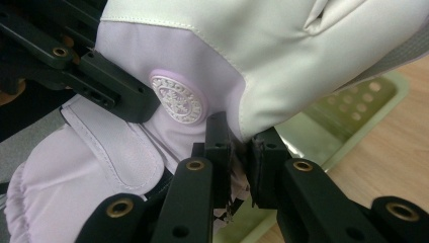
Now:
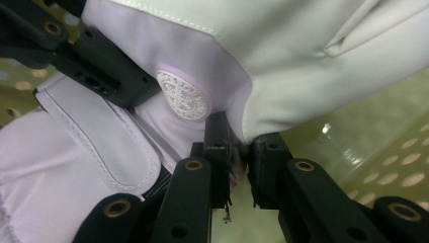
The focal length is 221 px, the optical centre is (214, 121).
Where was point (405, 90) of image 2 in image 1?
[316, 150]
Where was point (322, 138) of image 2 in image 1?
hidden
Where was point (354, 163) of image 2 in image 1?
hidden
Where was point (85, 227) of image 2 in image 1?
on the gripper
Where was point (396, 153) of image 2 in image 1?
hidden
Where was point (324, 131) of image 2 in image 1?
hidden
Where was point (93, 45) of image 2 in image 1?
moved
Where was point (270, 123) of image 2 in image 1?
moved
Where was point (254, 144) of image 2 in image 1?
on the gripper
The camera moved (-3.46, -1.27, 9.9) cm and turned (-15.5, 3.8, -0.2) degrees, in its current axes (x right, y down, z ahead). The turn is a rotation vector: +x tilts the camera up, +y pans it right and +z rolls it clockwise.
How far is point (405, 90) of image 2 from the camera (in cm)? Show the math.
Same point in image 1: (316, 150)
Lens distortion: small
Corrected for the turn = (316, 150) rotated by (15.5, -3.8, 0.2) degrees = (299, 90)
Disparity in x = 299 − 405 = -106 px
Pixels from centre = 299 − 214 = 85 px
Depth = (focal length × move right − pixels from centre × move ahead) / disparity = (221 × (-3.46) − 85 × 9.9) / (-106) = (-764.66 − 841.5) / (-106) = -1606.16 / (-106) = 15.2 cm
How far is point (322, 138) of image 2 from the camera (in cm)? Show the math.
Same point in image 1: hidden, so can't triangulate
Depth by eye ≈ 14.9 cm
